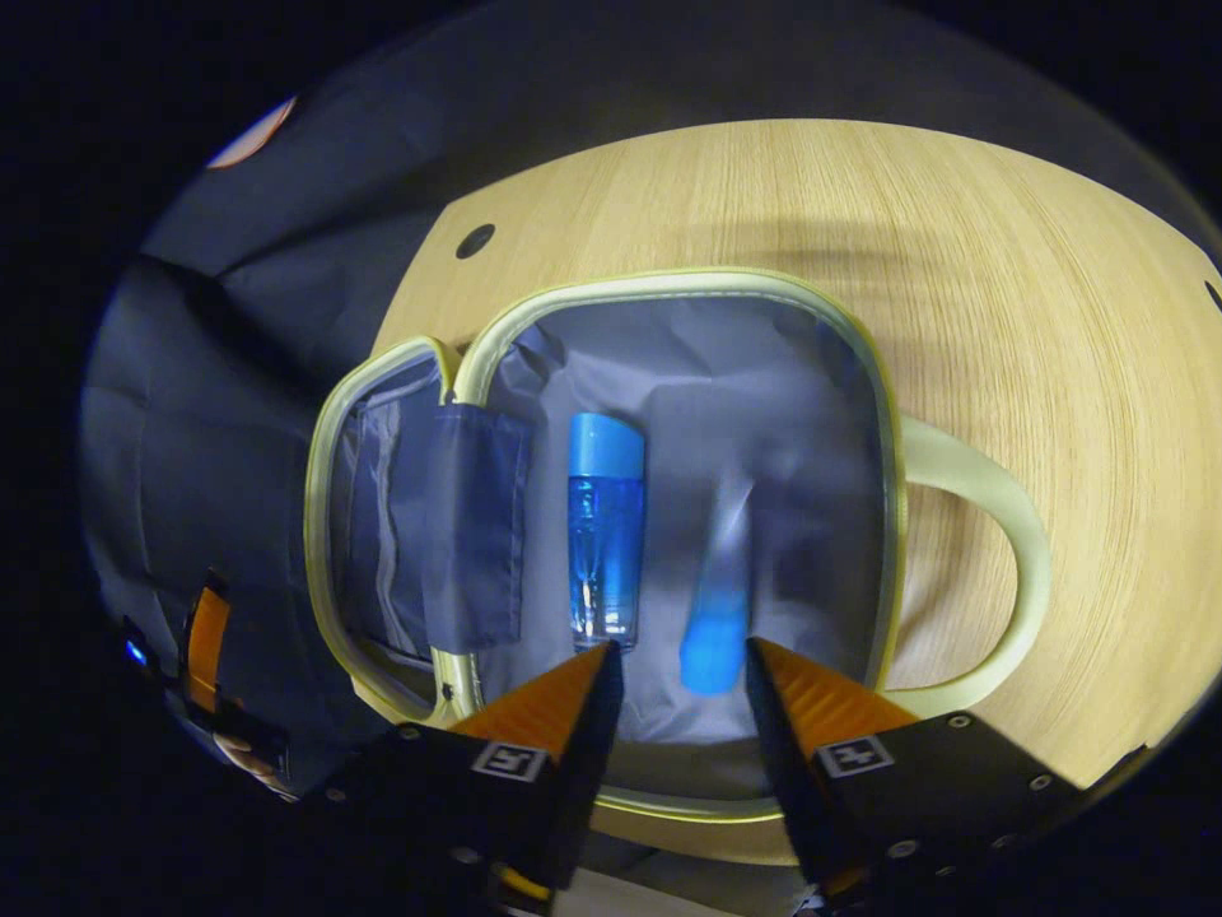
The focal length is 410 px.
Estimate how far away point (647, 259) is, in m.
0.266
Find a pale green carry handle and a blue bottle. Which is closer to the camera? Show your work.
Pale green carry handle: at (1001, 510), depth ~ 13.1 cm
Blue bottle: at (605, 529), depth ~ 20.6 cm
Compare the depths: 13.1 < 20.6
Answer: pale green carry handle
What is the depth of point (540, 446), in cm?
23.8
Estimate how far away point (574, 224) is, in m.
0.296
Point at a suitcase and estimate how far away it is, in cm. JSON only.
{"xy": [671, 280], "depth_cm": 17.0}
